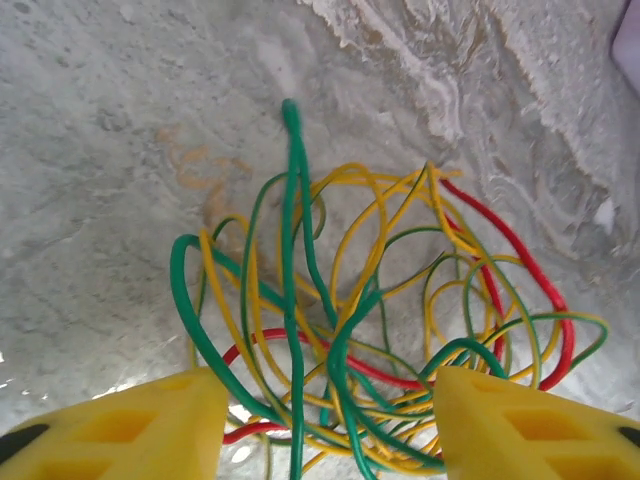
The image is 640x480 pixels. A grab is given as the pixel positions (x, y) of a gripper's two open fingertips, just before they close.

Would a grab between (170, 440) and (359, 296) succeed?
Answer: Yes

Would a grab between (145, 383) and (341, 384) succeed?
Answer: Yes

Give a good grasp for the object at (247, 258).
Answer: [[155, 415], [355, 311]]

